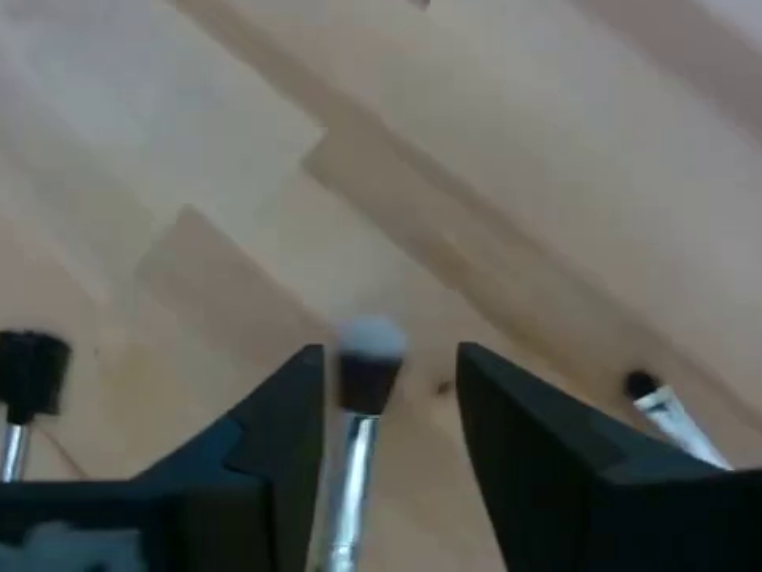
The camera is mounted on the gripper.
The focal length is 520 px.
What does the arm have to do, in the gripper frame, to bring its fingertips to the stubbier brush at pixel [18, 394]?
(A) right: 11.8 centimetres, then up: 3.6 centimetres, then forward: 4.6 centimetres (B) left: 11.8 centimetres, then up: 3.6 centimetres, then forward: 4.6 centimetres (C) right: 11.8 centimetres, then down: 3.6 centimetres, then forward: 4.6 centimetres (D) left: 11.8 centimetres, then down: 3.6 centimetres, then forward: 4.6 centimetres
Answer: (D) left: 11.8 centimetres, then down: 3.6 centimetres, then forward: 4.6 centimetres
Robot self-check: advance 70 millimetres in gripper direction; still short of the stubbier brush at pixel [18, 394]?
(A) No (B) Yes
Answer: (A) No
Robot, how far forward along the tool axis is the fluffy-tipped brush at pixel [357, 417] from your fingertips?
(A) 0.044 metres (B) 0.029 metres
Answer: (B) 0.029 metres
